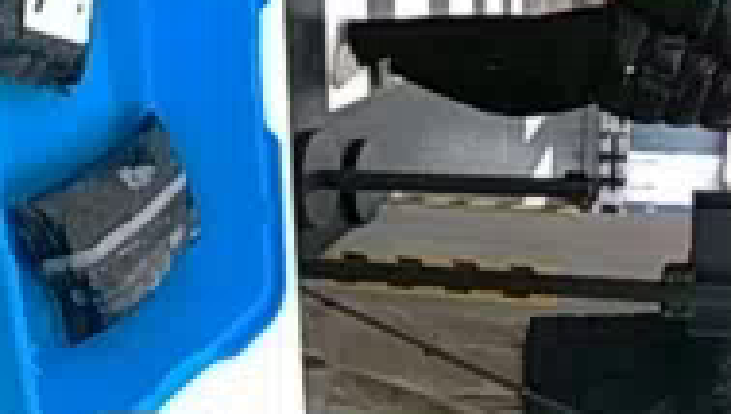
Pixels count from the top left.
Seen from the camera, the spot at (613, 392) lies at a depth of 214 cm.
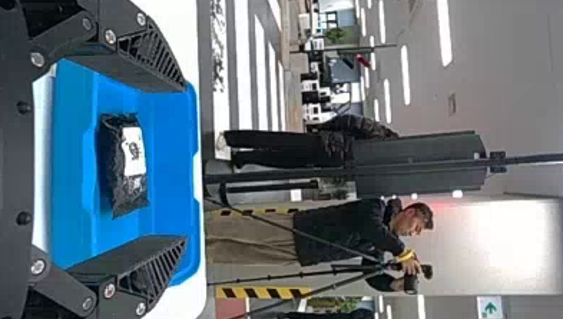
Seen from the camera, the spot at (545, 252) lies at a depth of 218 cm.
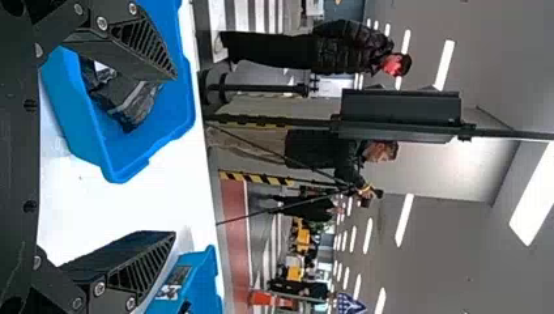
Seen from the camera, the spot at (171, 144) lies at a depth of 61 cm.
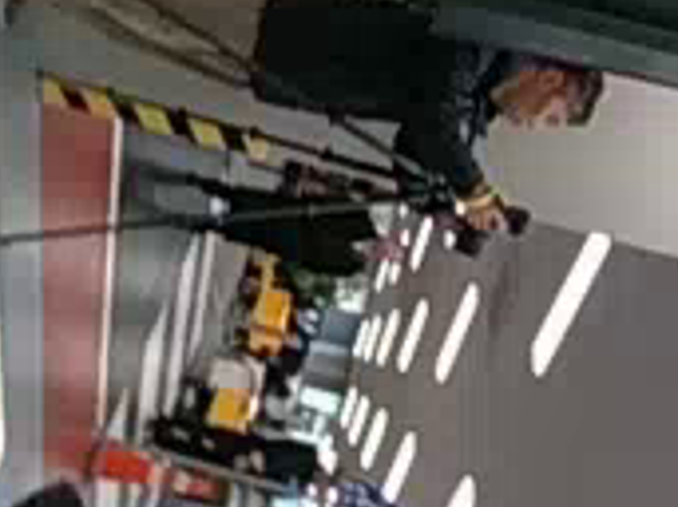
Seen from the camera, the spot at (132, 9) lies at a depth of 220 cm.
